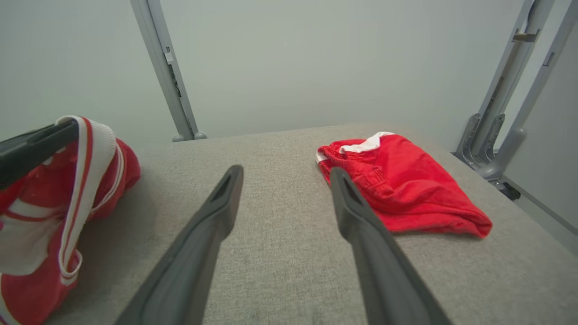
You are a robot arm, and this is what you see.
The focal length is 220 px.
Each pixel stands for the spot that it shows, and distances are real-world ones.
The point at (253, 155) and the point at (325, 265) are 21.4 centimeters apart.
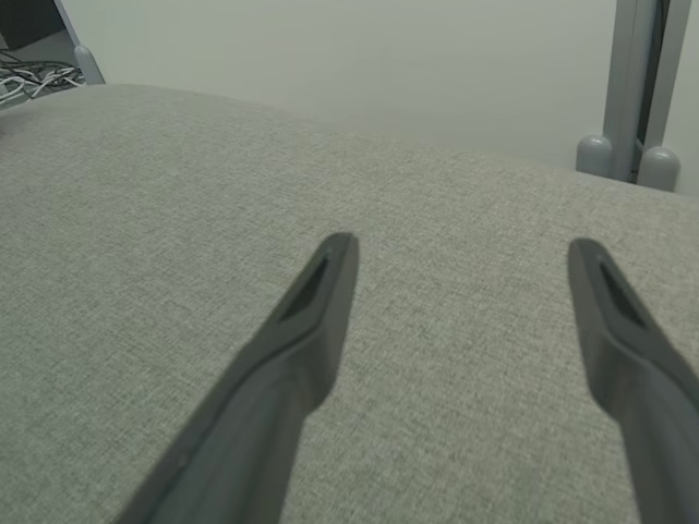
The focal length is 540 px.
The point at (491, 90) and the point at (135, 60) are 70.1 centimeters apart.
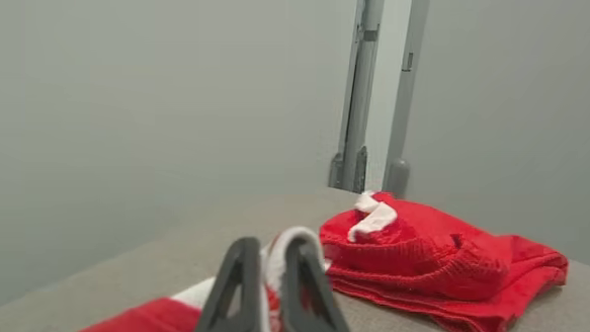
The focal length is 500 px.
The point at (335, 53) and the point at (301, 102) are 13.6 centimeters apart.
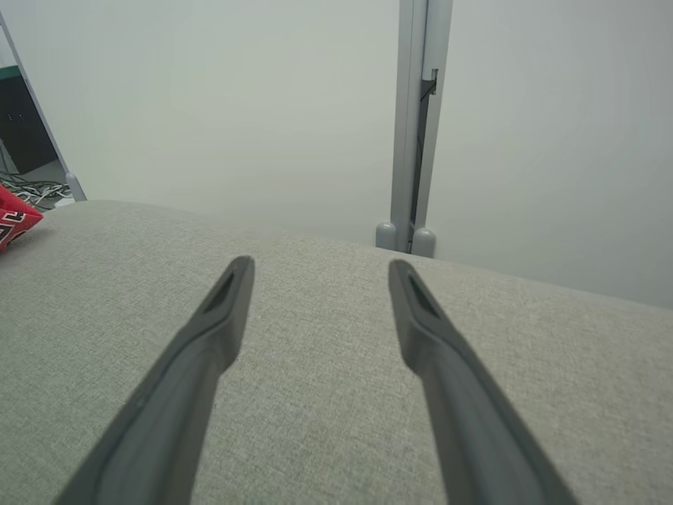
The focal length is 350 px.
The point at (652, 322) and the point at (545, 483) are 30.8 centimeters apart.
